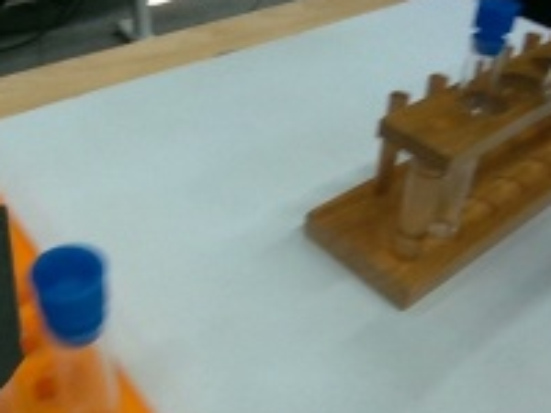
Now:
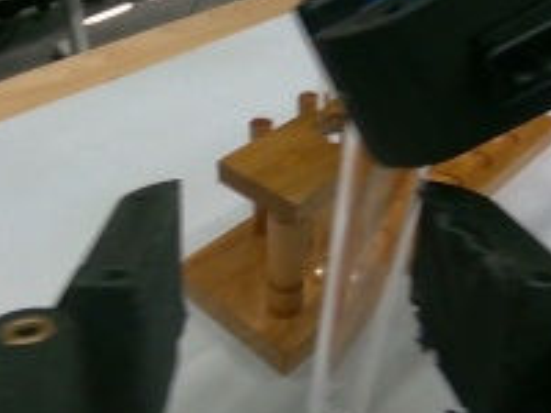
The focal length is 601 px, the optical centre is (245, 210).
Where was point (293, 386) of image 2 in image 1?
[411, 320]
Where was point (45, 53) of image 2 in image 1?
[106, 30]
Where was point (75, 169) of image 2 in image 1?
[203, 127]
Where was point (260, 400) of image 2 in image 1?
[382, 327]
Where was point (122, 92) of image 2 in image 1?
[237, 65]
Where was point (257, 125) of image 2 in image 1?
[396, 97]
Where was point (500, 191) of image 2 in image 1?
out of view
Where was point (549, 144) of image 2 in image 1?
out of view
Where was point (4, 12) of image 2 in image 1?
out of view
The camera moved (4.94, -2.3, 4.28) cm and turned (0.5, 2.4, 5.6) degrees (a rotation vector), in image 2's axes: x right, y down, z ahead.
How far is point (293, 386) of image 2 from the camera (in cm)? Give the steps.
In image 1: (411, 320)
Lens distortion: small
Corrected for the turn = (411, 320) rotated by (-0.5, -2.4, -5.6) degrees = (395, 309)
Disparity in x = 395 - 293 = 102 px
Pixels from centre = 395 - 245 = 150 px
Depth = (focal length · move right - pixels from centre · move ahead) / disparity = (601 · 4.94 - 150 · 4.28) / 102 = (2968.94 - 642) / 102 = 2326.94 / 102 = 22.8 cm
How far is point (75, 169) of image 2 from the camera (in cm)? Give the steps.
In image 1: (203, 127)
Lens distortion: small
Corrected for the turn = (203, 127) rotated by (-0.5, -2.4, -5.6) degrees = (170, 138)
Disparity in x = 170 - 75 = 95 px
Pixels from centre = 170 - 245 = -75 px
Depth = (focal length · move right - pixels from centre · move ahead) / disparity = (601 · 4.94 - (-75) · 4.28) / 95 = (2968.94 - (-321)) / 95 = 3289.94 / 95 = 34.6 cm
